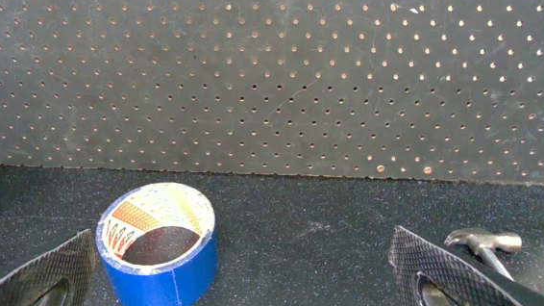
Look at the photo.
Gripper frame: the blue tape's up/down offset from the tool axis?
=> Down by 11.8 centimeters
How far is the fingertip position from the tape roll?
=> Around 21.8 centimeters
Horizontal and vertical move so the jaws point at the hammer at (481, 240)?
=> Right by 20.0 centimeters, then down by 13.1 centimeters
